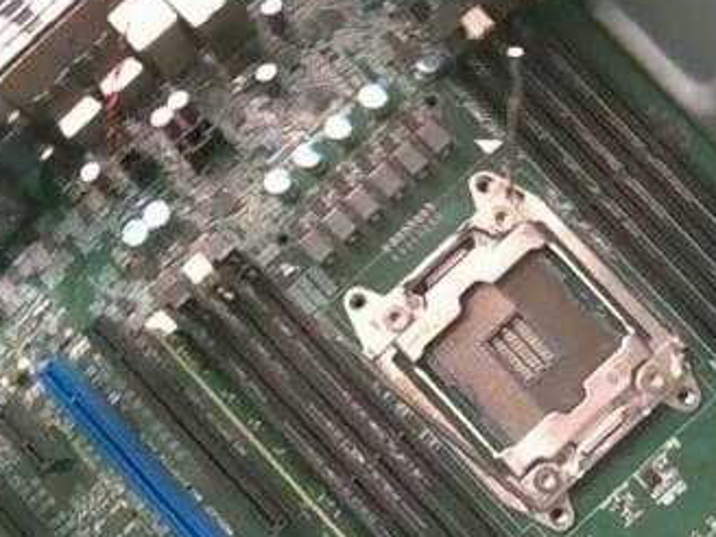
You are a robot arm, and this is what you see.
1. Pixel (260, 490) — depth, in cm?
27.1
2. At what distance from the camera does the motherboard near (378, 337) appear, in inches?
10.9
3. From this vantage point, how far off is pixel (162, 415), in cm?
27.4
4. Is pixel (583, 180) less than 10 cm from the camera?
no
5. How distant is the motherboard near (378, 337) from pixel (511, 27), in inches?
4.3
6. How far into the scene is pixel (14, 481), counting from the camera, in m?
0.284
